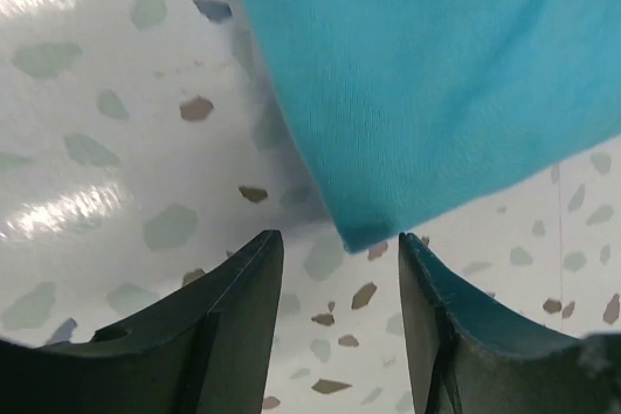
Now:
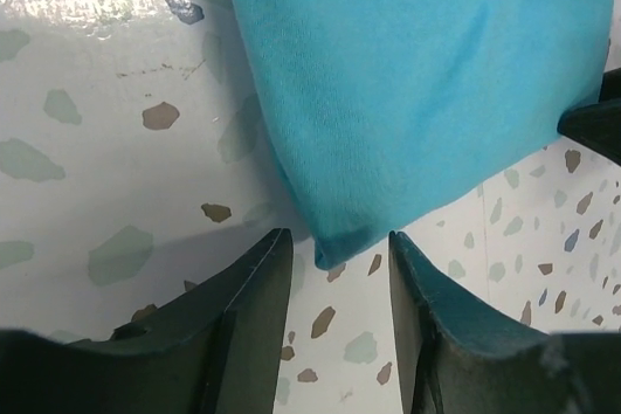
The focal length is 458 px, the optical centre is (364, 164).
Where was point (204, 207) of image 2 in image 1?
[241, 189]
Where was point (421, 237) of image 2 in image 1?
[474, 225]
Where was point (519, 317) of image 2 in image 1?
[602, 311]
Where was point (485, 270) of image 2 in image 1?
[559, 260]
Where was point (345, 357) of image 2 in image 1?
[387, 329]
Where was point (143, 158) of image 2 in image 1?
[183, 147]
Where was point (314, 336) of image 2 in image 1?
[354, 307]
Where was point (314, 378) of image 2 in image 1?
[355, 343]
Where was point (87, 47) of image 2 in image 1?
[127, 52]
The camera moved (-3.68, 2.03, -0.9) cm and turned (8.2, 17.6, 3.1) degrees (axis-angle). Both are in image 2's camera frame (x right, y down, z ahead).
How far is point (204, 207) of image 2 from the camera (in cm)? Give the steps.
Same point in image 1: (241, 189)
Lens distortion: small
Corrected for the turn = (241, 189) rotated by (-8.2, -17.6, -3.1) degrees = (70, 277)
Parallax in x = 70 - 204 = -134 px
Pixels from centre = 70 - 364 = -294 px
Depth = (focal length · move right - pixels from centre · move ahead) / parallax = (458 · (-3.68) - (-294) · (-0.9)) / (-134) = (-1685.44 - 264.6) / (-134) = -1950.04 / (-134) = 14.6 cm
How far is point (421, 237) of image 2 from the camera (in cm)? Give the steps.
Same point in image 1: (474, 225)
Lens distortion: small
Corrected for the turn = (474, 225) rotated by (-8.2, -17.6, -3.1) degrees = (337, 289)
Parallax in x = 337 - 421 = -84 px
Pixels from centre = 337 - 364 = -27 px
Depth = (focal length · move right - pixels from centre · move ahead) / parallax = (458 · (-3.68) - (-27) · (-0.9)) / (-84) = (-1685.44 - 24.3) / (-84) = -1709.74 / (-84) = 20.4 cm
